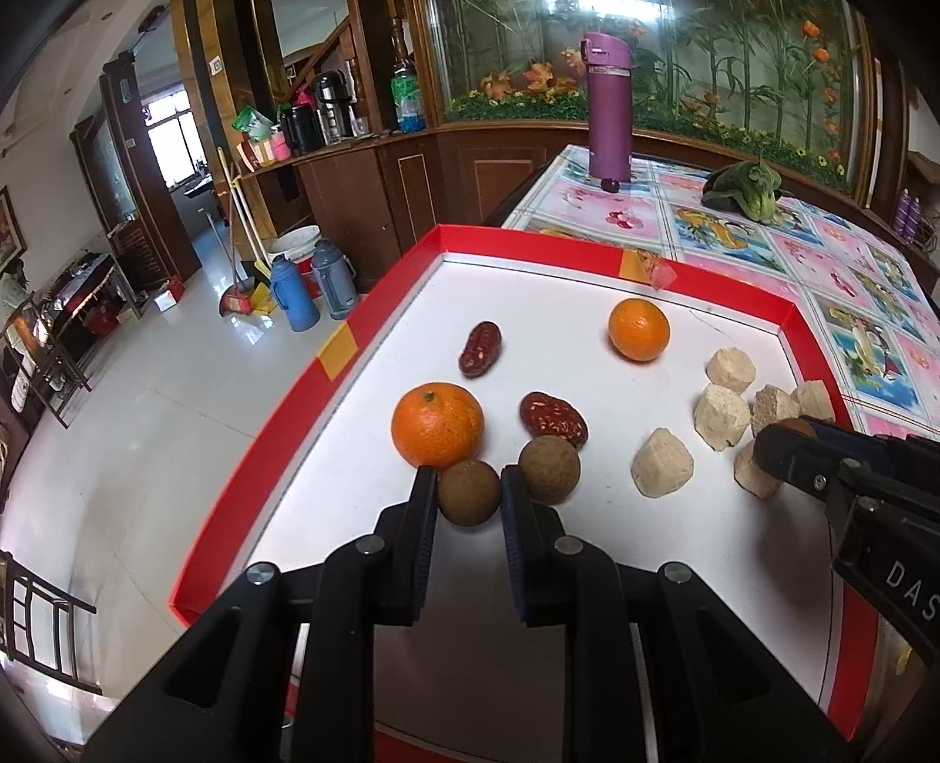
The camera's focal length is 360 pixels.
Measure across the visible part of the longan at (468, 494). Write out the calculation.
Actual size ≈ 2.2 cm
Opposite edges: (468, 460), (469, 527)
Size in pixels = √((469 - 468)² + (527 - 460)²) = 67 px
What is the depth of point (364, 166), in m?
1.16
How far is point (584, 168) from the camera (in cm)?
45.1
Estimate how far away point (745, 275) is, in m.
0.24
